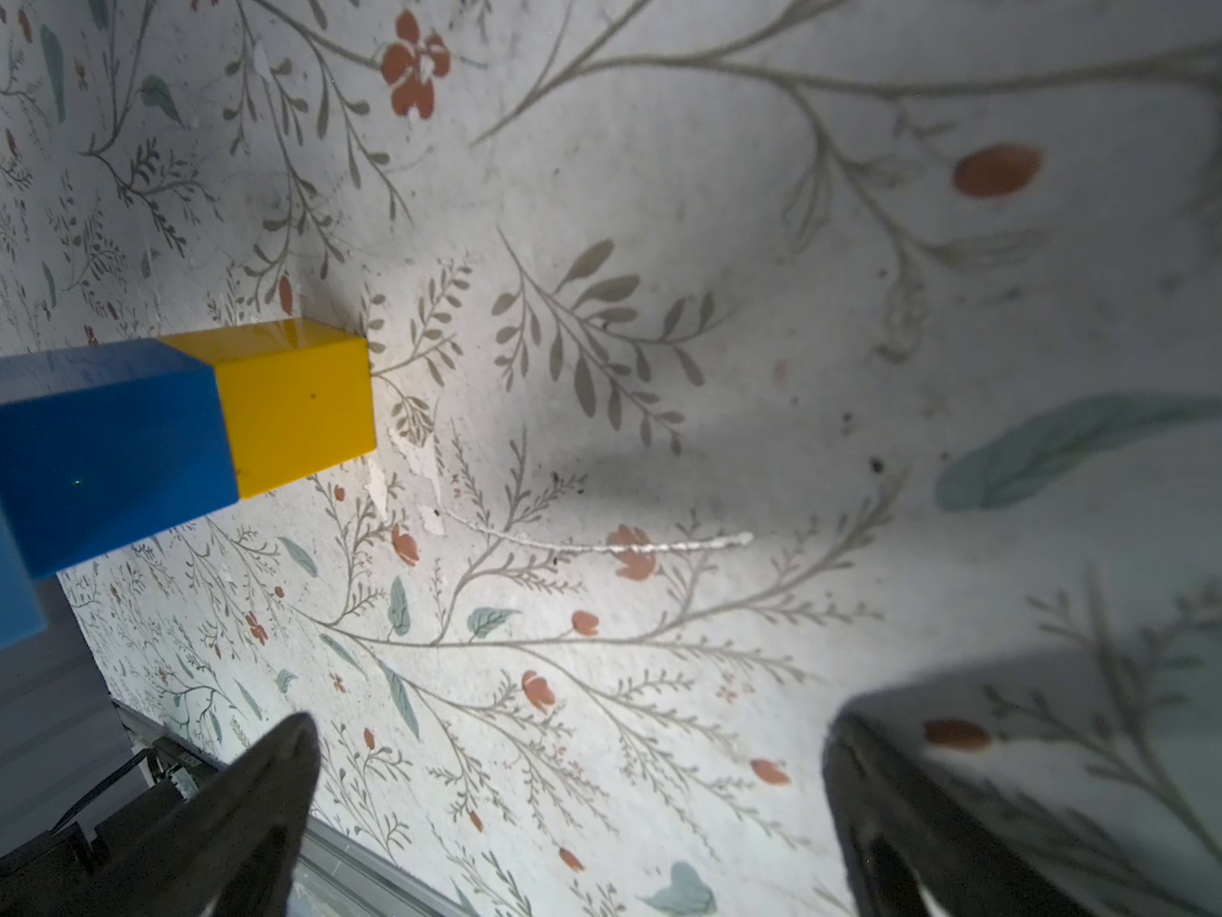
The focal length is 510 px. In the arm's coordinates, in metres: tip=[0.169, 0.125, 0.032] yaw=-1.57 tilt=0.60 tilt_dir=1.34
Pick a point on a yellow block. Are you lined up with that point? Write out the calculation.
Yellow block: pixel (290, 367)
Where the gripper would land, going straight down: (646, 655)
Gap right in the image ≈ -0.089 m
Gap up in the image ≈ 0.055 m
Image right, in the arm's axes = (cos(yaw), sin(yaw)) = (cos(-1.57), sin(-1.57)) = (0.001, -1.000)
Image up, in the arm's axes = (-sin(yaw), cos(yaw)) = (1.000, 0.001)
Move = gap right × image right + gap up × image up = -0.089 × (0.001, -1.000) + 0.055 × (1.000, 0.001) = (0.055, 0.089) m
Goal = tip + move = (0.169, 0.125) + (0.055, 0.089) = (0.224, 0.214) m
Length of the move = √(0.055² + 0.089²) = 0.105 m
Lined up (within 0.02 m)? 0.105 ≥ 0.02, so no
